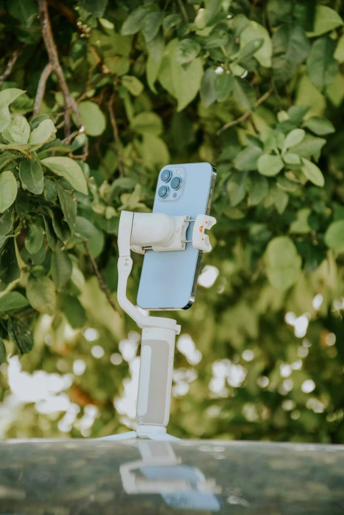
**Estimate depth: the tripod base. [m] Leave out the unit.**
1.15

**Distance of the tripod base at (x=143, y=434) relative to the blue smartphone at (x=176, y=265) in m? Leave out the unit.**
0.18

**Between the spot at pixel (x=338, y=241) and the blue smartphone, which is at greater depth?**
spot at pixel (x=338, y=241)

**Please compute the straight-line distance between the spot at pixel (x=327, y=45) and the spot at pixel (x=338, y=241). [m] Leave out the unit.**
0.27

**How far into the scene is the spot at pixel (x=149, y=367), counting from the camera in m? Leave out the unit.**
1.17

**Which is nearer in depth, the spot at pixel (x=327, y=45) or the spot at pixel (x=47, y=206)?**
spot at pixel (x=47, y=206)

